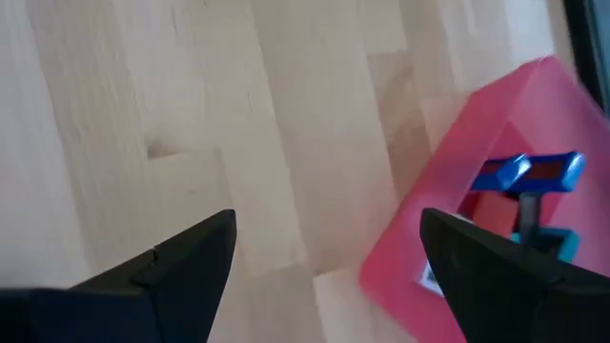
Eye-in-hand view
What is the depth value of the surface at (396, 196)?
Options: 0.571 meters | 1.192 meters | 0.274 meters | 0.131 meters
0.274 meters

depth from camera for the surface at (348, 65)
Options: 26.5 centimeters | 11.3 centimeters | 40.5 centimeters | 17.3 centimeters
26.5 centimeters

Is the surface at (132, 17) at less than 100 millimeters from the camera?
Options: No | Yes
No

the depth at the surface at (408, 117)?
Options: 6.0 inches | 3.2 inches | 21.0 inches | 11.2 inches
11.2 inches

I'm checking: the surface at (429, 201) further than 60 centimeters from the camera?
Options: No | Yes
No

